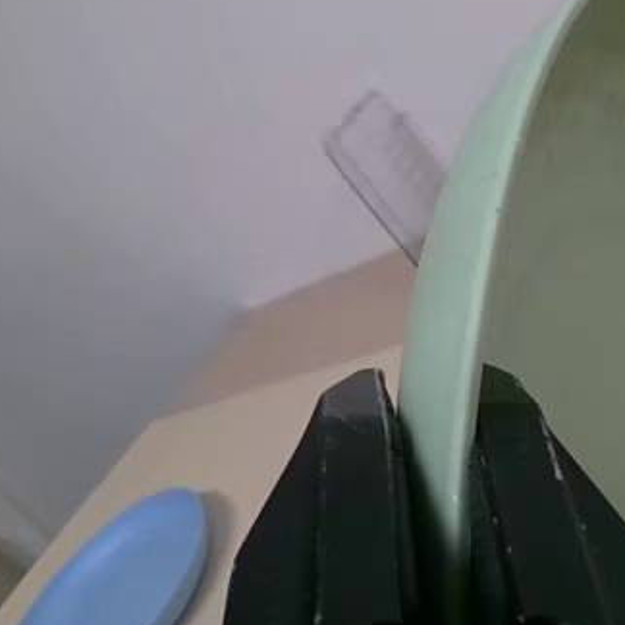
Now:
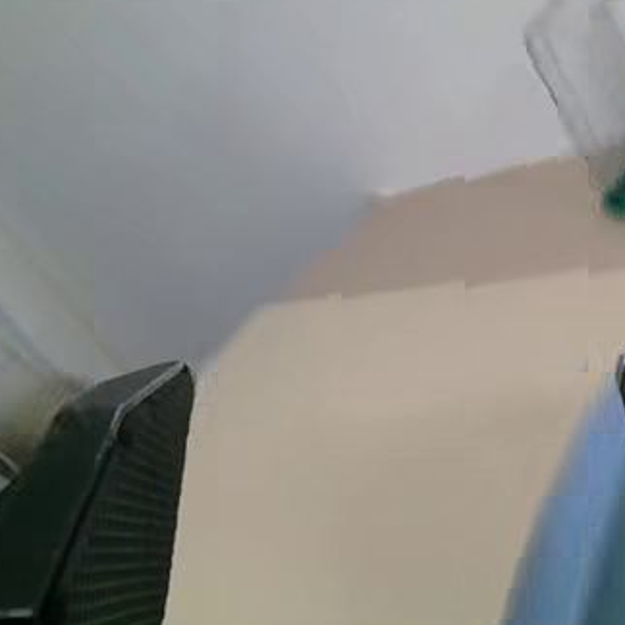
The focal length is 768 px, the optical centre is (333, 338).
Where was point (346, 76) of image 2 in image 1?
[194, 205]
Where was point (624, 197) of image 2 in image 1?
hidden
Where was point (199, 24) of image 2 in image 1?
[54, 177]
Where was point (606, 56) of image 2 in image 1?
[406, 157]
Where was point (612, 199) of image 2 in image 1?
hidden
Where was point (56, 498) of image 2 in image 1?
on the gripper
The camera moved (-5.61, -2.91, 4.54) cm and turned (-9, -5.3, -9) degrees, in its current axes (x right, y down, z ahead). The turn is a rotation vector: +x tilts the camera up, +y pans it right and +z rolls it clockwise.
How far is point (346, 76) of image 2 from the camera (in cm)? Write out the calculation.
In image 1: (194, 205)
Lens distortion: small
With the camera's turn undone = (194, 205) rotated by (9, 5.3, 9) degrees = (295, 63)
Shift in x = 295 - 346 = -51 px
Pixels from centre = 295 - 333 = -38 px
Depth = (focal length * move right - pixels from centre * move ahead) / shift = (768 * (-5.61) - (-38) * 4.54) / (-51) = (-4308.48 - (-172.52)) / (-51) = -4135.96 / (-51) = 81.1 cm
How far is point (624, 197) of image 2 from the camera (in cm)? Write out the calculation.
In image 1: hidden, so can't triangulate
Estimated depth ~ 57.3 cm
